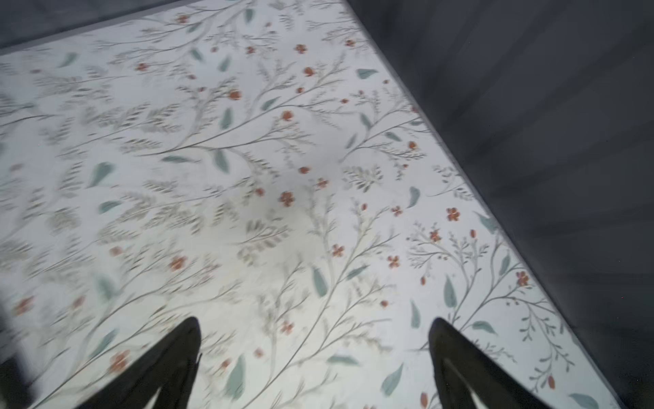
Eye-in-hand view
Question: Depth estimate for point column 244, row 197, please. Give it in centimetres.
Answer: Around 26.1 cm.

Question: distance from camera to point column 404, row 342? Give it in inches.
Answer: Around 9.0 in.

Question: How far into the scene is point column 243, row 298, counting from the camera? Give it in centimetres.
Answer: Around 23.1 cm.

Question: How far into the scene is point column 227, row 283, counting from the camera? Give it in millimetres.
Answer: Around 234 mm.

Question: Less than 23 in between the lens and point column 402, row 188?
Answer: Yep.

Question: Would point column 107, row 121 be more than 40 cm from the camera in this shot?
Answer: Nope.

